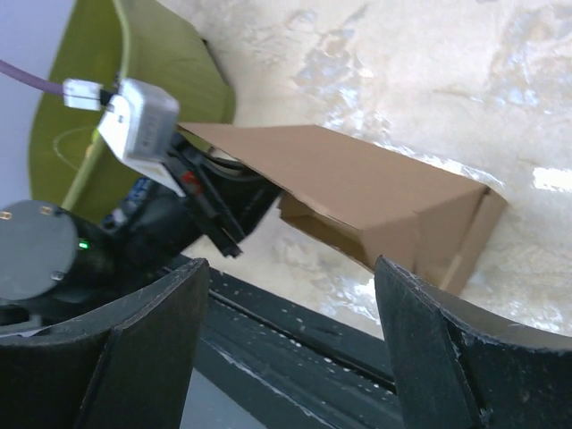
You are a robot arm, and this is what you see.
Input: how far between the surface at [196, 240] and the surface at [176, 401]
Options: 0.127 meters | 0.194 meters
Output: 0.194 meters
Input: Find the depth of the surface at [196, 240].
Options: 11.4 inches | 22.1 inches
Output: 11.4 inches
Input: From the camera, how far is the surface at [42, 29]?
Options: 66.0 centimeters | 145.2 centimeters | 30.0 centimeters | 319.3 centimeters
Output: 66.0 centimeters
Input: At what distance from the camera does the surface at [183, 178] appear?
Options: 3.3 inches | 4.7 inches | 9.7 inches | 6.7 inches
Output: 9.7 inches
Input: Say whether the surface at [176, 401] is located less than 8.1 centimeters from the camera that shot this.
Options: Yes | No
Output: No
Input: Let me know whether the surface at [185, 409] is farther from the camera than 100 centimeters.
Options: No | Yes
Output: No
